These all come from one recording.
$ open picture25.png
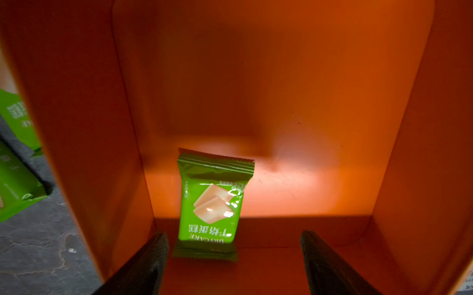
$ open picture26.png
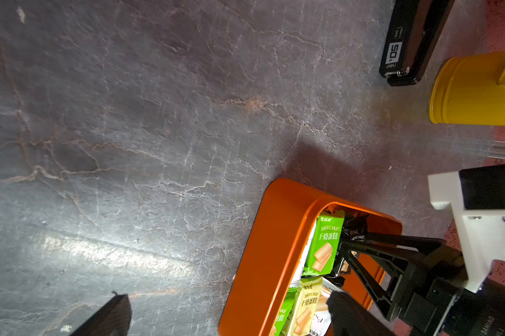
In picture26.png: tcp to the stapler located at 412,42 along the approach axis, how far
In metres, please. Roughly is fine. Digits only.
0.20
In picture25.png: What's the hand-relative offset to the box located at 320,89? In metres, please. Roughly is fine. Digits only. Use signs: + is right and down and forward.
[0.05, -0.07, 0.05]
